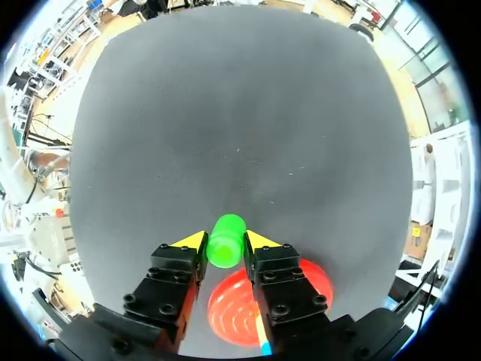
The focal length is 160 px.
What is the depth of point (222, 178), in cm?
16.2
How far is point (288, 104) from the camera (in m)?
0.16
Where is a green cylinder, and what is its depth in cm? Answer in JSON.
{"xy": [226, 240], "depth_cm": 9.3}
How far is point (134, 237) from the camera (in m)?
0.17
